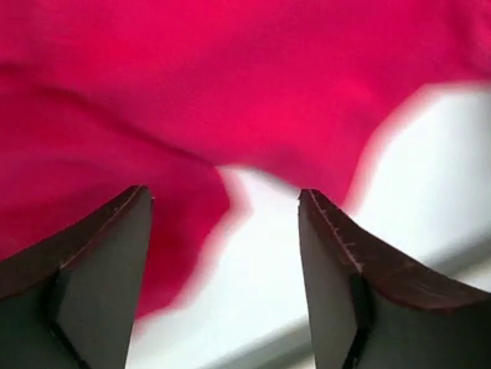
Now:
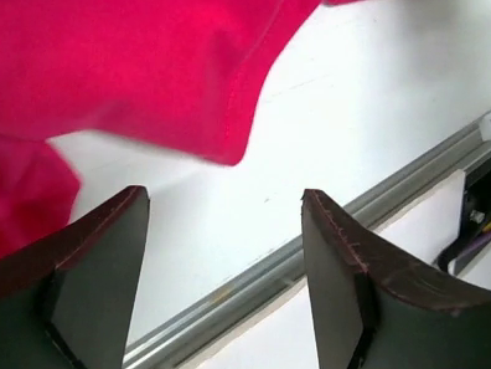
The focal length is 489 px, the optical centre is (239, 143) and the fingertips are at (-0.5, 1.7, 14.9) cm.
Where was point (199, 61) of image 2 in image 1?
[332, 119]
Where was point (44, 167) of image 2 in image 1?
[208, 186]
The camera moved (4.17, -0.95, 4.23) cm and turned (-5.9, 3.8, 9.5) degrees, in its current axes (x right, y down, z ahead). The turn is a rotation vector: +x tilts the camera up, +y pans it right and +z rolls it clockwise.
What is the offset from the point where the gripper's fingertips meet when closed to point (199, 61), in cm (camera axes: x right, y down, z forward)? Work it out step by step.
Same point in image 1: (332, 119)
Lens distortion: small
With the camera's turn undone = (332, 119) rotated by (5.9, -3.8, -9.5) degrees = (290, 56)
Shift in x = 290 − 199 = 91 px
Pixels from centre = 290 − 239 = 51 px
Depth = (focal length × move right − pixels from centre × move ahead) / shift = (489 × 4.17 − 51 × 4.23) / 91 = (2039.13 − 215.73) / 91 = 1823.4 / 91 = 20.0 cm
Right of the camera = (x − centre x) × depth / focal length = (199 − 239) × 20.0 / 489 = -1.6 cm
Down from the camera = (y − centre y) × depth / focal length = (61 − 143) × 20.0 / 489 = -3.4 cm
From the fingertips = (right, down, depth) − fingertips = (-1.6, -3.4, 20.0) − (-0.5, 1.7, 14.9) = (-1.1, -5.1, 5.1) cm
Would closing now pinch that exact spot? no
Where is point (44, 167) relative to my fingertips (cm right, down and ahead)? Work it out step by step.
Same point in image 1: (208, 186)
Lens distortion: small
With the camera's turn undone = (208, 186) rotated by (5.9, -3.8, -9.5) degrees = (179, 143)
Shift in x = 179 − 44 = 135 px
Pixels from centre = 179 − 239 = -60 px
Depth = (focal length × move right − pixels from centre × move ahead) / shift = (489 × 4.17 − (-60) × 4.23) / 135 = (2039.13 − (-253.8)) / 135 = 2292.93 / 135 = 17.0 cm
Right of the camera = (x − centre x) × depth / focal length = (44 − 239) × 17.0 / 489 = -6.8 cm
Down from the camera = (y − centre y) × depth / focal length = (167 − 143) × 17.0 / 489 = 0.8 cm
From the fingertips = (right, down, depth) − fingertips = (-6.8, 0.8, 17.0) − (-0.5, 1.7, 14.9) = (-6.3, -0.9, 2.1) cm
Would closing now pinch that exact spot? no
